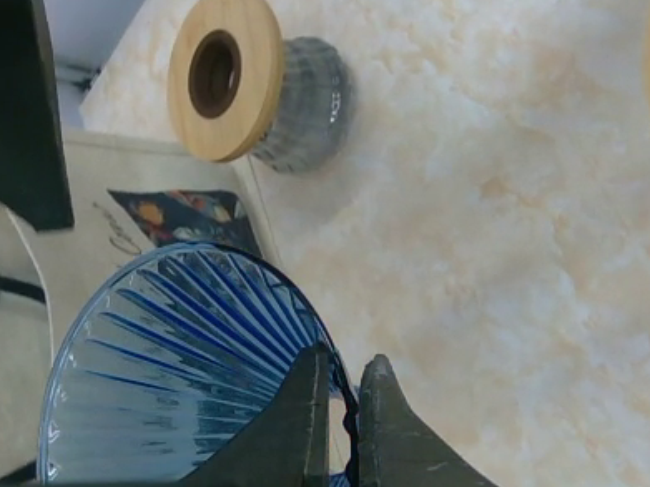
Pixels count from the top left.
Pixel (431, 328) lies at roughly 0.458 m from the camera.
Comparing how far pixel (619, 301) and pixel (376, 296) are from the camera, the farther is pixel (376, 296).
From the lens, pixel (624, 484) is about 0.361 m away.
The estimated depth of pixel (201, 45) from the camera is 0.474 m.
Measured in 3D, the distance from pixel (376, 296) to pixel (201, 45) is 0.222 m.
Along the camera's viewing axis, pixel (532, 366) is 0.404 m out.
